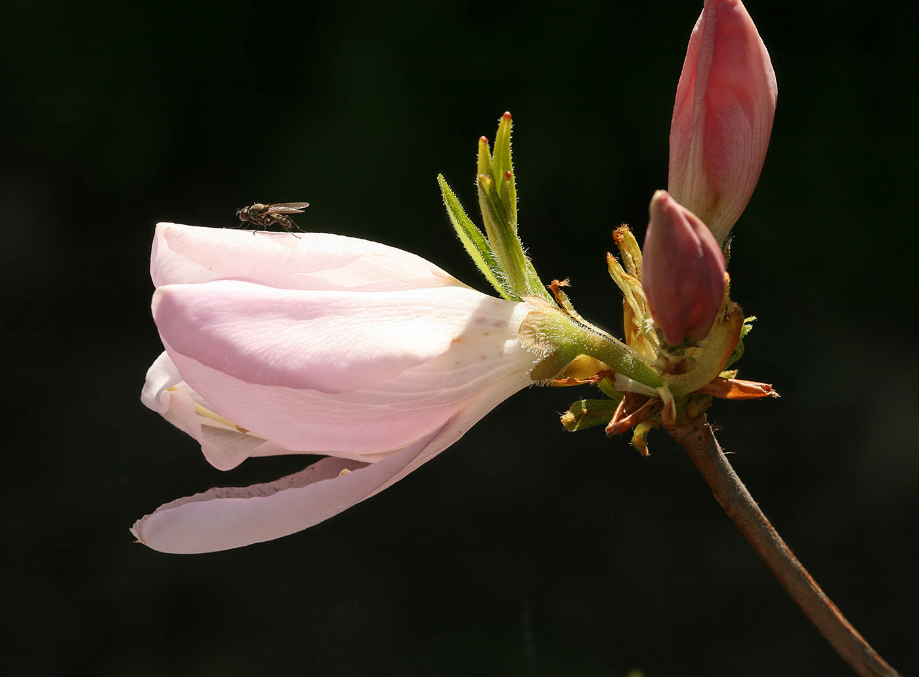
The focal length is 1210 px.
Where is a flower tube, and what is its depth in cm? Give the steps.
Location: (314, 373)
Opposite edges: (149, 406), (526, 312)
Span in pixels = √((526 - 149)² + (406 - 312)²) = 389 px
Actual span ≈ 3.7 cm
Depth = focal length · actual span / span in pixels = 1210 · 3.7 / 389 = 11.5 cm
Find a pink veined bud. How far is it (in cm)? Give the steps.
Location: (680, 271)
Opposite edges: (669, 194), (691, 339)
Span in pixels = √((691 - 669)² + (339 - 194)²) = 147 px
Actual span ≈ 1.3 cm
Depth = focal length · actual span / span in pixels = 1210 · 1.3 / 147 = 10.7 cm
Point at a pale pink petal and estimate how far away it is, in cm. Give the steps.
Location: (300, 492)
Opposite edges: (148, 545), (520, 385)
Span in pixels = √((520 - 148)² + (545 - 385)²) = 405 px
Actual span ≈ 3.9 cm
Depth = focal length · actual span / span in pixels = 1210 · 3.9 / 405 = 11.7 cm
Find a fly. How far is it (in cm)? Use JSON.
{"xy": [273, 215], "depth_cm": 14.1}
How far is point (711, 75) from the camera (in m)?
0.113
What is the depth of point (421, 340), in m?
0.112
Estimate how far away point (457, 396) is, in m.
0.117
